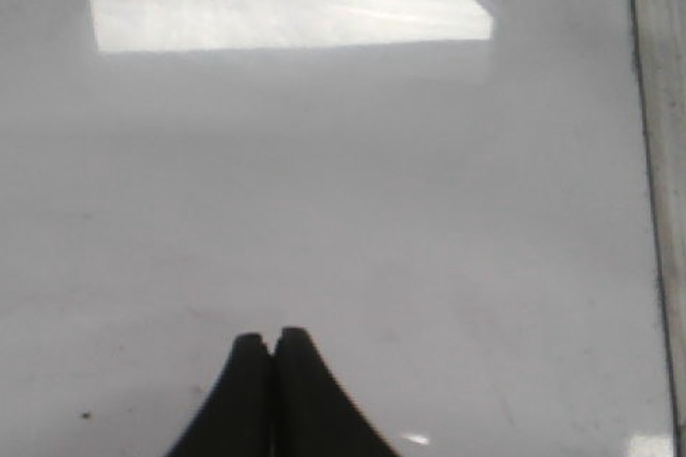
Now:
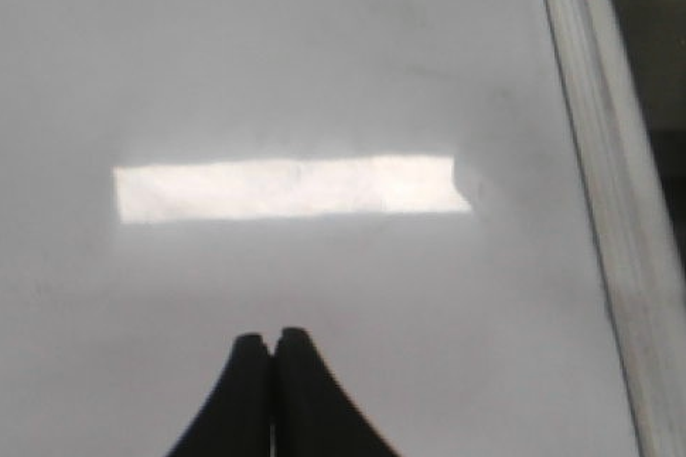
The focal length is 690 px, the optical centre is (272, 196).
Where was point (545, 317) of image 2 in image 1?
[560, 69]
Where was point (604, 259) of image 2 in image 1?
[637, 0]
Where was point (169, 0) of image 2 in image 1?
out of view
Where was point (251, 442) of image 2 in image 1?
on the gripper
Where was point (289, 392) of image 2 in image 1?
on the gripper
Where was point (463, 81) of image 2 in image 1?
out of view
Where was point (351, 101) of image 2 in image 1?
out of view
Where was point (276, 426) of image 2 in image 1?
on the gripper
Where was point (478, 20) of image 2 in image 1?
out of view
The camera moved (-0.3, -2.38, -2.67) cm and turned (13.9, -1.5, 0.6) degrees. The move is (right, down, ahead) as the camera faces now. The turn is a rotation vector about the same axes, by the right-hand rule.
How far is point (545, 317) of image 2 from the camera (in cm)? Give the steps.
In image 1: (560, 69)
Lens distortion: small
Corrected for the turn = (560, 69) rotated by (-13.9, 1.5, -0.6) degrees = (576, 234)
Disparity in y = 234 − 317 = -83 px
Pixels from centre = 234 − 196 = 38 px
Depth = (focal length × move down − pixels from centre × move ahead) / disparity = (690 × (-2.38) − 38 × (-2.67)) / (-83) = (-1642.2 − (-101.46)) / (-83) = -1540.74 / (-83) = 18.6 cm
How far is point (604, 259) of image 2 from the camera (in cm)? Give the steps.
In image 1: (637, 0)
Lens distortion: small
Corrected for the turn = (637, 0) rotated by (-13.9, 1.5, -0.6) degrees = (645, 167)
Disparity in y = 167 − 259 = -92 px
Pixels from centre = 167 − 196 = -29 px
Depth = (focal length × move down − pixels from centre × move ahead) / disparity = (690 × (-2.38) − (-29) × (-2.67)) / (-92) = (-1642.2 − 77.43) / (-92) = -1719.63 / (-92) = 18.7 cm
